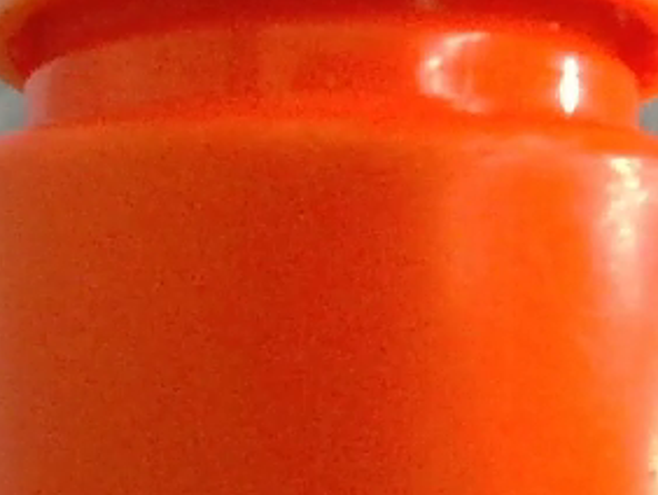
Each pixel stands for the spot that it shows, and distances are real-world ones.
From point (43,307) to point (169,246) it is 0.9 centimetres.
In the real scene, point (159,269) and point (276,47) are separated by 1.4 centimetres, point to point.
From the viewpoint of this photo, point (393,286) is 4.7 centimetres away.
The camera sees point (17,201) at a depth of 5.3 centimetres.
